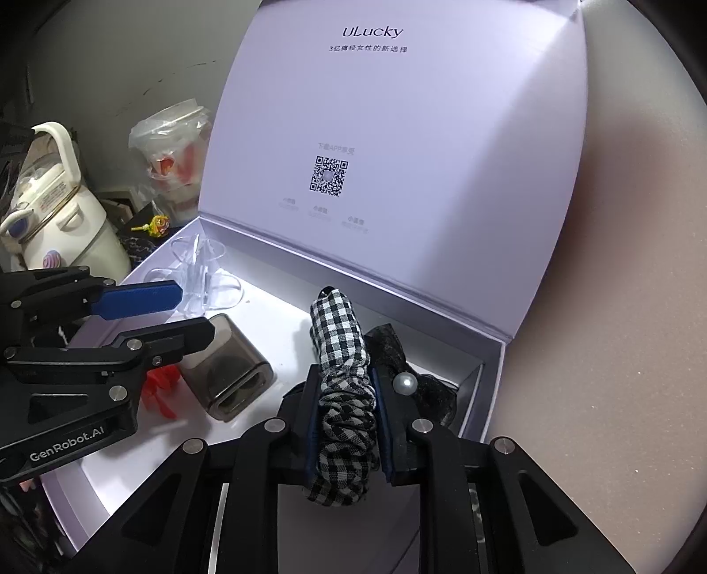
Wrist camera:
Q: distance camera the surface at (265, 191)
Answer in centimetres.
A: That's 14.7 centimetres.
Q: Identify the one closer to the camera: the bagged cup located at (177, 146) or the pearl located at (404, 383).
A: The pearl is the nearer one.
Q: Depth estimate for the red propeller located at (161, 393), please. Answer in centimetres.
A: Maybe 14.7 centimetres.
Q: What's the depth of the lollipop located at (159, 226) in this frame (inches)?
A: That's 9.8 inches.
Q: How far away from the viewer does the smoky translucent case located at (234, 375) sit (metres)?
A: Around 0.126 metres.
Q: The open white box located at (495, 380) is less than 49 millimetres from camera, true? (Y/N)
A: N
